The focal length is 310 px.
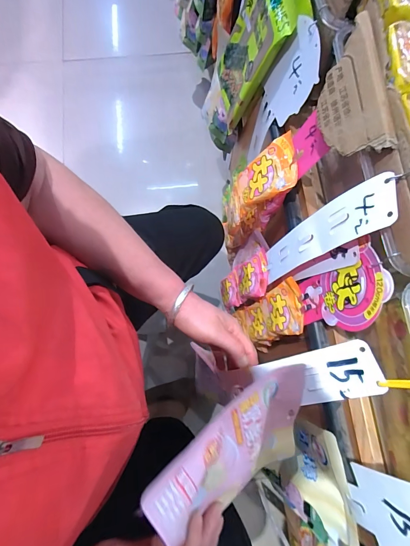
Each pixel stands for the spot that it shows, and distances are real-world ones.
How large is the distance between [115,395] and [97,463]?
0.138ft

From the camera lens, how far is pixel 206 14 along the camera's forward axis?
30.25 inches

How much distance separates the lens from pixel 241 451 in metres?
0.318

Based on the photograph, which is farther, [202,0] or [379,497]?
[202,0]

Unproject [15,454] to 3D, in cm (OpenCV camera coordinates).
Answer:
(-10.0, 9.6, 16.3)

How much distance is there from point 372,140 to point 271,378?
0.844 feet

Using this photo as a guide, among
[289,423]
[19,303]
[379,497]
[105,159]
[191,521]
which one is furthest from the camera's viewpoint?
[105,159]

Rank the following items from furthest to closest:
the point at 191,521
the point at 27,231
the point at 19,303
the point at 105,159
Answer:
the point at 105,159 → the point at 191,521 → the point at 27,231 → the point at 19,303

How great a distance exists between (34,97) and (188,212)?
956 mm

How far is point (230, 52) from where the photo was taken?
0.537 m

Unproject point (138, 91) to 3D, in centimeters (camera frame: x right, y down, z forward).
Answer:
(-25.7, -70.6, 119.6)

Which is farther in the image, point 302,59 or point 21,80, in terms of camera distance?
point 21,80

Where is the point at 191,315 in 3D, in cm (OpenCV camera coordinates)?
(-1.7, 5.2, 37.8)

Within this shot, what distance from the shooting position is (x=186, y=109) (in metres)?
1.203

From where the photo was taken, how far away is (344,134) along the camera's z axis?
32.1cm

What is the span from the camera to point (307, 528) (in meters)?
0.566

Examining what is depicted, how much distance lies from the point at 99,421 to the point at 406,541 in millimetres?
318

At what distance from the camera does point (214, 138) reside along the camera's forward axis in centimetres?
86.2

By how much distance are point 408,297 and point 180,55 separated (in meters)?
1.313

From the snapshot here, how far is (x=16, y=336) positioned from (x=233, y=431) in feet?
0.750

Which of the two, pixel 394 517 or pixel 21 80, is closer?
pixel 394 517

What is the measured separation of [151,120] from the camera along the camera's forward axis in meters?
1.181

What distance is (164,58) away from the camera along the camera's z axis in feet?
4.008
